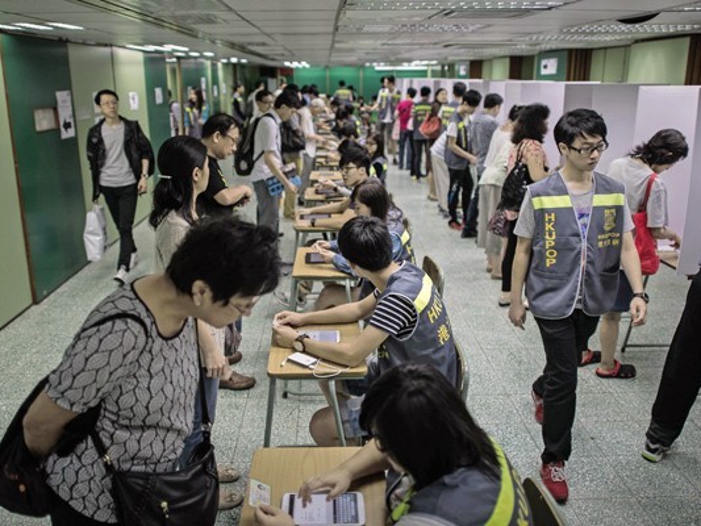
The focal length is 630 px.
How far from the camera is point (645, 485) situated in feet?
9.69

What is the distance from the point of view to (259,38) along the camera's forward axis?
272 inches

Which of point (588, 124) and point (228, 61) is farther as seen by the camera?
point (228, 61)

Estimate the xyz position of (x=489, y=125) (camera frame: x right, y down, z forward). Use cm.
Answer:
(147, -145, 670)

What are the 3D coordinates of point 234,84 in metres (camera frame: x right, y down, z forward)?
(-3.79, -5.84, 20.64)

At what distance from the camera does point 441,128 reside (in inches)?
378

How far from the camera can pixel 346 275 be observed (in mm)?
3727

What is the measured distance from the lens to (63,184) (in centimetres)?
586

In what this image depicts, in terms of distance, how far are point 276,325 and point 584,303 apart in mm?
1316

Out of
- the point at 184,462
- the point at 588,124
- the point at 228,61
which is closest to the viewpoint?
the point at 184,462

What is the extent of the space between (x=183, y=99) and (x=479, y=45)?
6536 mm

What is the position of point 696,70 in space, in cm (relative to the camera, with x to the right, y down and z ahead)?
(396, -221, 729)

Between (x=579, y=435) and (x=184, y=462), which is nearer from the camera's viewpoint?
(x=184, y=462)

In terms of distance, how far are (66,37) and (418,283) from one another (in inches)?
194

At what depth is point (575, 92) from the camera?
6.05 meters

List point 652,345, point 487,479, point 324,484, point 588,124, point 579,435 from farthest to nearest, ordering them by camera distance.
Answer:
point 652,345 > point 579,435 > point 588,124 > point 324,484 > point 487,479

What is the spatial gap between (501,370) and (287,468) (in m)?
2.59

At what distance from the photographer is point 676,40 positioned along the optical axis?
7546 mm

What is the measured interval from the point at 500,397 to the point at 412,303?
1.79m

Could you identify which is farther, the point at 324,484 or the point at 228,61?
the point at 228,61

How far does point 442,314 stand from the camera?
2.34 m

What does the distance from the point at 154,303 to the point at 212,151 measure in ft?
8.64

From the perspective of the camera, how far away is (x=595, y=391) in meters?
3.84
